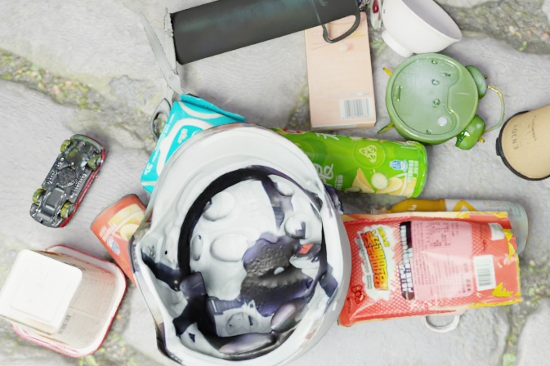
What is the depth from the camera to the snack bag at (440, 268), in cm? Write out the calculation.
Edges: (350, 274), (520, 268)
Actual span across the line of sight ≈ 19.1 cm
Span in pixels = √((520 - 350)² + (274 - 268)²) = 170 px
Focal length ≈ 750 px
Depth = focal length × actual span / span in pixels = 750 × 19.1 / 170 = 84.3 cm
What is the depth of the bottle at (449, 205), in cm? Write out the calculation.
Edges: (394, 204), (525, 245)
Actual span across the line of sight ≈ 16.7 cm
Span in pixels = √((525 - 394)² + (245 - 204)²) = 137 px
Depth = focal length × actual span / span in pixels = 750 × 16.7 / 137 = 91.4 cm
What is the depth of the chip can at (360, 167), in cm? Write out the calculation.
Edges: (278, 132), (426, 148)
Actual span across the line of sight ≈ 18.0 cm
Span in pixels = √((426 - 278)² + (148 - 132)²) = 149 px
Depth = focal length × actual span / span in pixels = 750 × 18.0 / 149 = 90.6 cm
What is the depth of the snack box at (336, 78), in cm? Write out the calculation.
Edges: (336, 20), (345, 129)
Actual span across the line of sight ≈ 14.4 cm
Span in pixels = √((345 - 336)² + (129 - 20)²) = 109 px
Depth = focal length × actual span / span in pixels = 750 × 14.4 / 109 = 99.1 cm
